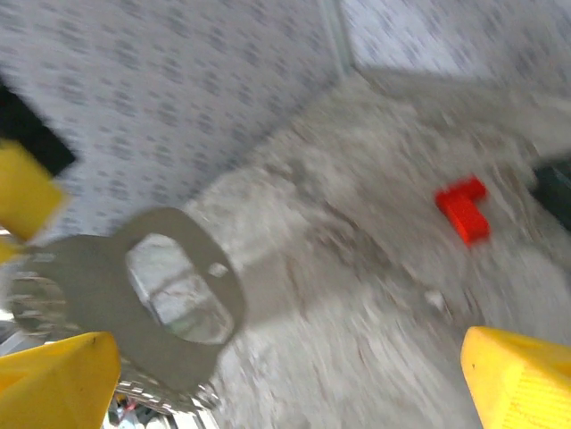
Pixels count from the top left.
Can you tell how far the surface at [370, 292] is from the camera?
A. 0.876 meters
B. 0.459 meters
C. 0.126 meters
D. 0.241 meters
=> B. 0.459 meters
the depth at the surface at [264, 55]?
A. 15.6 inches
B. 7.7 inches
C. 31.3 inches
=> C. 31.3 inches
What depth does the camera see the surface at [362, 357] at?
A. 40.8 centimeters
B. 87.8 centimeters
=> A. 40.8 centimeters
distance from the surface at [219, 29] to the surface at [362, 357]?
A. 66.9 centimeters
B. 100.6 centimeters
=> A. 66.9 centimeters
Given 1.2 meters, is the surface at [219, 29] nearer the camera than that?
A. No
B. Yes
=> B. Yes
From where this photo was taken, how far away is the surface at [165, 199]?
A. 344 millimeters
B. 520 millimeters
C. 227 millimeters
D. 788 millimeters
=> D. 788 millimeters
